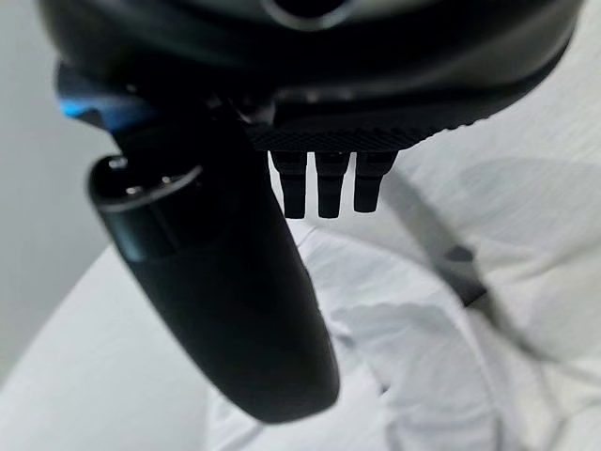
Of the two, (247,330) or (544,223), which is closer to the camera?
(247,330)

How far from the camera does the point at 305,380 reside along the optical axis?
0.257ft

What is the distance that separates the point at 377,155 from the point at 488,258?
9.41 inches

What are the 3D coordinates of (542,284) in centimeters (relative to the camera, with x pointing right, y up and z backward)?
(22.8, -4.6, -26.6)

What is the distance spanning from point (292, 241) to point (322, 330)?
1.13 inches

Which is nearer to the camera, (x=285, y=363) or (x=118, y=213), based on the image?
(x=118, y=213)

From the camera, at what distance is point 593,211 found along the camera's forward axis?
21.7 cm

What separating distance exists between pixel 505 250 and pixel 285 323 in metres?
0.29

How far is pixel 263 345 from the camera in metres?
0.07

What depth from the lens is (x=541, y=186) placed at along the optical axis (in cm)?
23.5

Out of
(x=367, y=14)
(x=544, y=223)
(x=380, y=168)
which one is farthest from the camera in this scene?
(x=544, y=223)

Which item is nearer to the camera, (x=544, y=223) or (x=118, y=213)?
(x=118, y=213)

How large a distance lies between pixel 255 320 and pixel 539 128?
0.27m

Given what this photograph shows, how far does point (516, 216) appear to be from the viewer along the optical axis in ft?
0.85

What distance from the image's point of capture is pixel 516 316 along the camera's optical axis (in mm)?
290

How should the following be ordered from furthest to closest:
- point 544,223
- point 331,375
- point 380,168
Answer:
point 544,223 → point 380,168 → point 331,375

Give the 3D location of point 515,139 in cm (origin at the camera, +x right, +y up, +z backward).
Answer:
(17.7, 7.9, -23.3)

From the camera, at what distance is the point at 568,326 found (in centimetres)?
25.9

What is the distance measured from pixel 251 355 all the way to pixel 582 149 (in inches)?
10.83

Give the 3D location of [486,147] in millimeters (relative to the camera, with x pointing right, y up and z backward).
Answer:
(165, 78, -250)

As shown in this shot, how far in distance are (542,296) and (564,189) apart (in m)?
0.11

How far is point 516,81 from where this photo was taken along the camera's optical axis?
0.175 feet

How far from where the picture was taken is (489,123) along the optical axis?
23.9 cm
